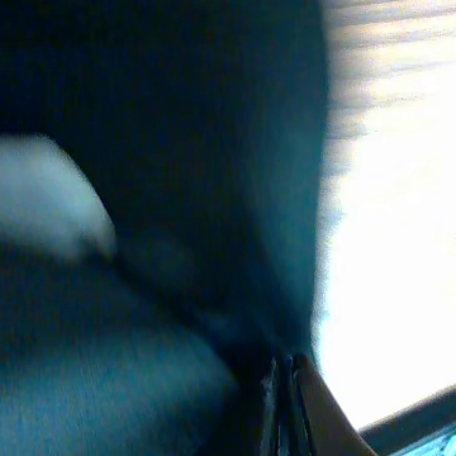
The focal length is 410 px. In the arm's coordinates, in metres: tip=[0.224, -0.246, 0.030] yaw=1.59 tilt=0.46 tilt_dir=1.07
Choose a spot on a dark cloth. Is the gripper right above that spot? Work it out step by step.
Dark cloth: pixel (65, 336)
Spot straight below the gripper: (225, 256)
Gap right in the image ≈ -0.049 m
Gap up in the image ≈ -0.014 m
Image right, in the arm's axes = (cos(yaw), sin(yaw)) = (cos(1.59), sin(1.59)) = (-0.019, 1.000)
Image up, in the arm's axes = (-sin(yaw), cos(yaw)) = (-1.000, -0.019)
Move = gap right × image right + gap up × image up = -0.049 × (-0.019, 1.000) + (-0.014) × (-1.000, -0.019) = (0.015, -0.049) m
Target = tip + move = (0.224, -0.246) + (0.015, -0.049) = (0.239, -0.295) m
Length of the move = √(0.015² + (-0.049)²) = 0.051 m
Lined up (within 0.02 m)? 0.051 ≥ 0.02, so no
